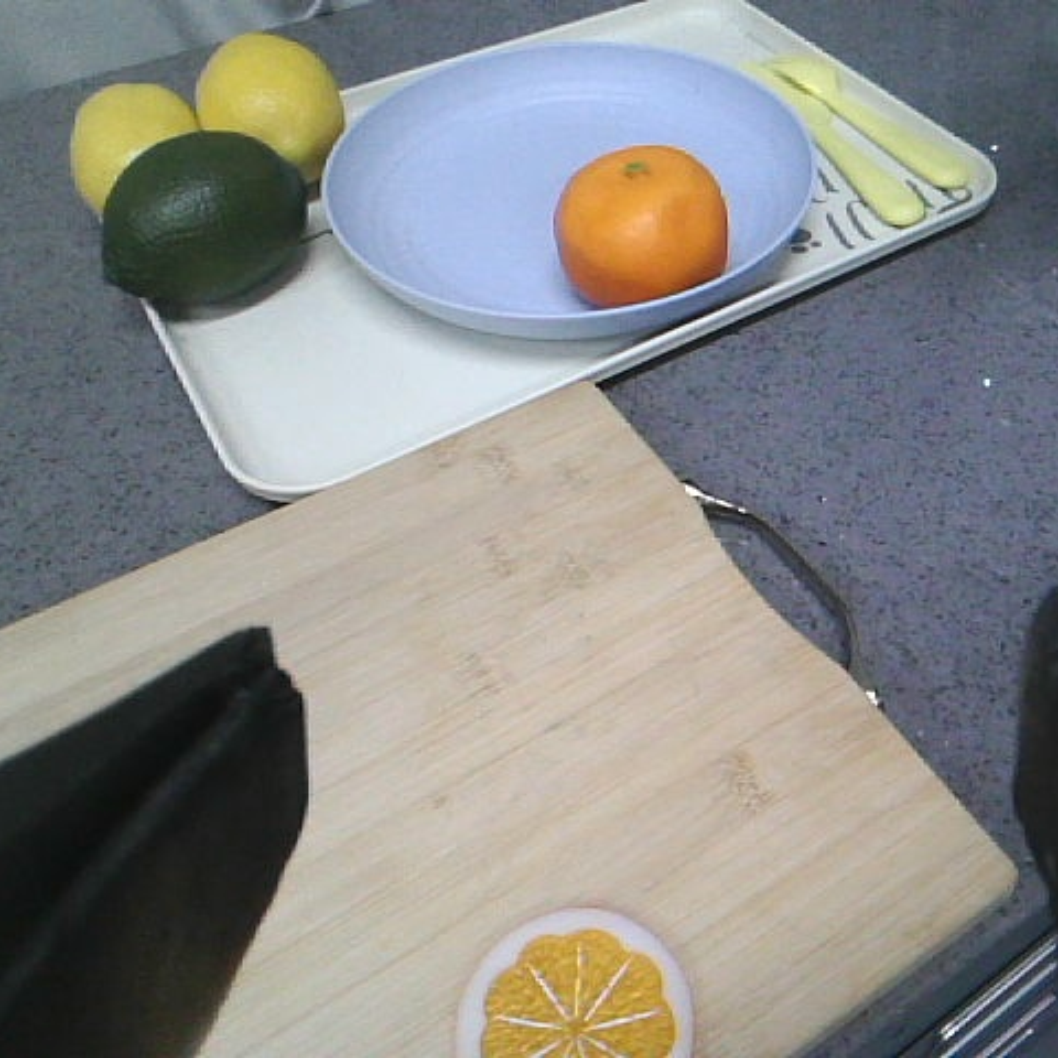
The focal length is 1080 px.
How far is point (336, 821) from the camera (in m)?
0.307
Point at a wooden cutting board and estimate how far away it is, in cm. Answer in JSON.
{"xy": [565, 715], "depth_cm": 32.8}
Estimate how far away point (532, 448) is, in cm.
40.2
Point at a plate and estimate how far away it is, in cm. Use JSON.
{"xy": [444, 186], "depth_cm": 54.3}
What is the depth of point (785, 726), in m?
0.325
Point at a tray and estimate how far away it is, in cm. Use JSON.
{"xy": [325, 380], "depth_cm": 44.6}
